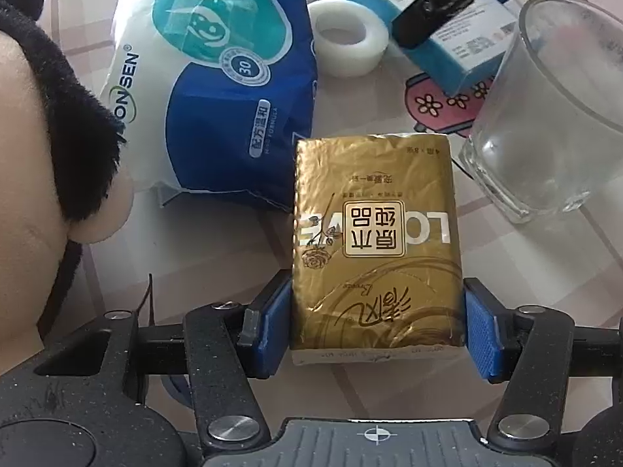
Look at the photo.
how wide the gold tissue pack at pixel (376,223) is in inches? Approximately 1.7 inches.
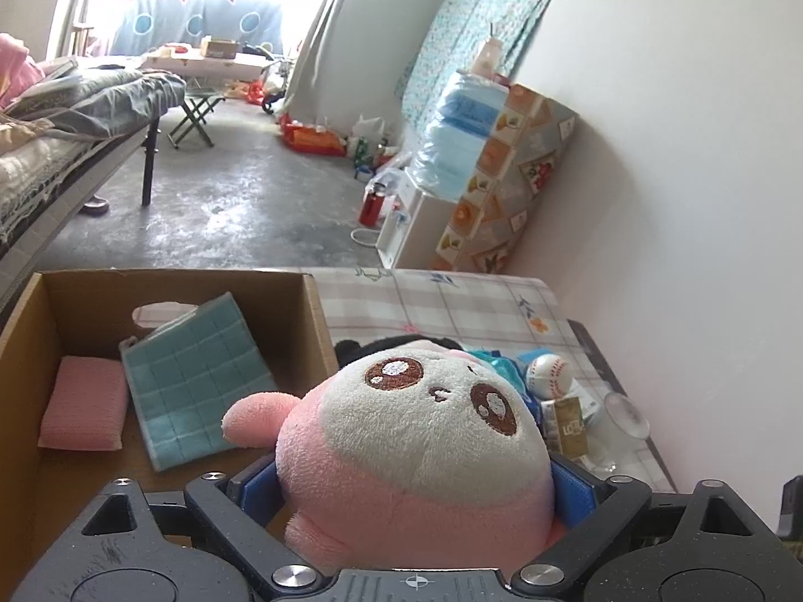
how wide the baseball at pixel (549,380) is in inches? Approximately 2.2 inches.
